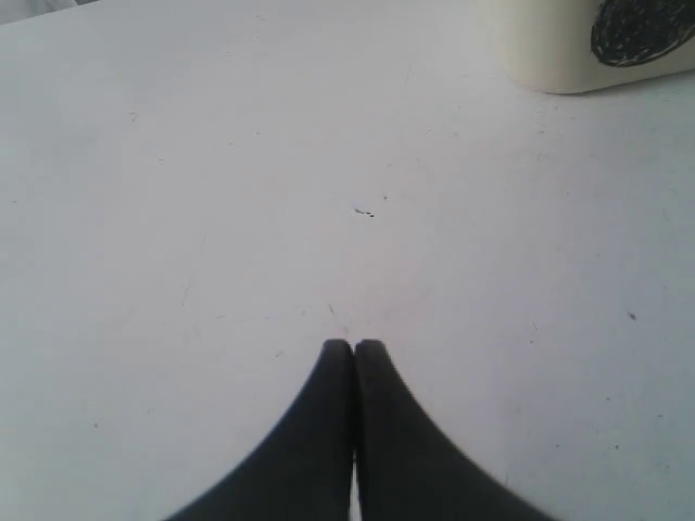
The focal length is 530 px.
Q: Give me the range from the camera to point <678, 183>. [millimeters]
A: Somewhere near 289 millimeters.
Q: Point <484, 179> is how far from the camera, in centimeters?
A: It's about 32.2 centimeters away.
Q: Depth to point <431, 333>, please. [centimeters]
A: I'd say 25.9 centimeters.
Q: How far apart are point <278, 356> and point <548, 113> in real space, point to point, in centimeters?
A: Best guess: 23.2 centimeters.
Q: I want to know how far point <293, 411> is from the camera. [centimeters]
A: Its depth is about 8.6 centimeters.
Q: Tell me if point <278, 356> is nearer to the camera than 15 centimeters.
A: No.
